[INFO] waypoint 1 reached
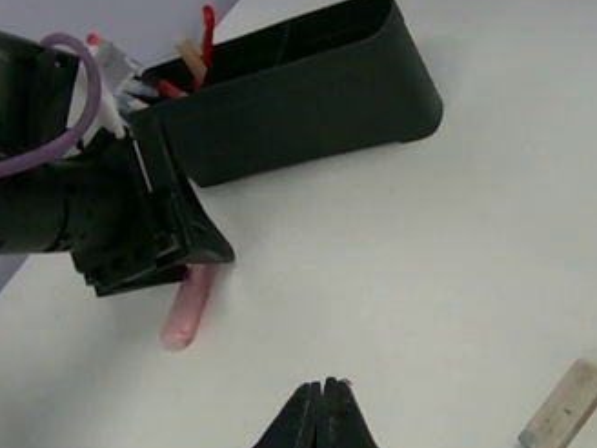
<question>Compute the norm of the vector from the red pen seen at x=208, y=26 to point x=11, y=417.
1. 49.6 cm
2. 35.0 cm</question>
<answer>2. 35.0 cm</answer>
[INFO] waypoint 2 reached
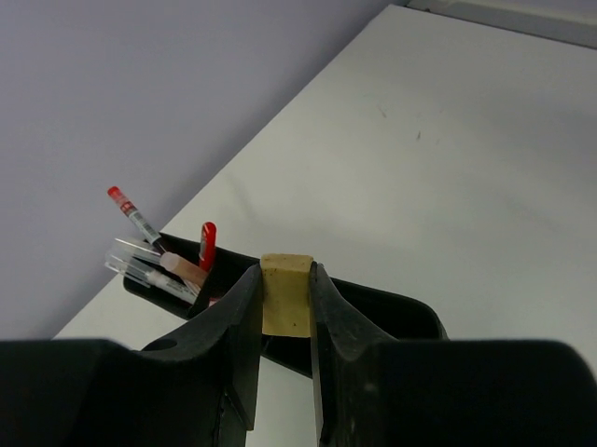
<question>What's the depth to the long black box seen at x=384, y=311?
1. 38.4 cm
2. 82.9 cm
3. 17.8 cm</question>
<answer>3. 17.8 cm</answer>
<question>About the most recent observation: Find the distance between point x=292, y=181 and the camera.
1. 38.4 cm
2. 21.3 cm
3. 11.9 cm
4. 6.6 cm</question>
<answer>1. 38.4 cm</answer>
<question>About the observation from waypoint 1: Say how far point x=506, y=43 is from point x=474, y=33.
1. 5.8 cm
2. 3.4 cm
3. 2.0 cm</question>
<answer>2. 3.4 cm</answer>
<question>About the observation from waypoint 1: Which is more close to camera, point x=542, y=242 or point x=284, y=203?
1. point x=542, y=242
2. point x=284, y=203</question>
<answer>1. point x=542, y=242</answer>
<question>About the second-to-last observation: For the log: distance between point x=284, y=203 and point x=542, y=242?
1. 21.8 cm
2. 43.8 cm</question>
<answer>1. 21.8 cm</answer>
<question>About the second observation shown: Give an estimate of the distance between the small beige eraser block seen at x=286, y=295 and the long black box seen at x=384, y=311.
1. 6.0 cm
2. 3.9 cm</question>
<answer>1. 6.0 cm</answer>
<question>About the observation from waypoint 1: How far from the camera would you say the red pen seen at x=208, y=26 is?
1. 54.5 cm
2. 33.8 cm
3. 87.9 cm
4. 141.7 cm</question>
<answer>1. 54.5 cm</answer>
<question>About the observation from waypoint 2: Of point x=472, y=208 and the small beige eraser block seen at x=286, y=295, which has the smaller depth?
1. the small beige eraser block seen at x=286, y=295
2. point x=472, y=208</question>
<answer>1. the small beige eraser block seen at x=286, y=295</answer>
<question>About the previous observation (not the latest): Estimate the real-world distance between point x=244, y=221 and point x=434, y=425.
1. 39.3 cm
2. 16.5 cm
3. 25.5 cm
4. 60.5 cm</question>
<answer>3. 25.5 cm</answer>
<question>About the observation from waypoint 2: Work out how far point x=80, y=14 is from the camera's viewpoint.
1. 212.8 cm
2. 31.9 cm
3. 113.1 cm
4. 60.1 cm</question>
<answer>2. 31.9 cm</answer>
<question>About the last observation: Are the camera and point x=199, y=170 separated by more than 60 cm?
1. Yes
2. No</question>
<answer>2. No</answer>
